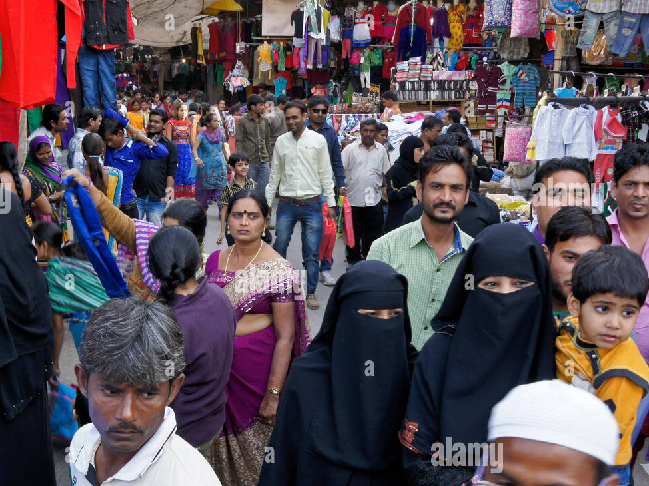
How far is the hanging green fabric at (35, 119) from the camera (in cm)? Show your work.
Edges: (27, 109), (28, 136)
Physical size ≈ 24.6 cm
Apparent size = √((28 - 27)² + (136 - 109)²) = 27 px
Focal length ≈ 730 px
Depth = focal length × physical size / apparent size = 730 × 24.6 / 27 = 665.1 cm
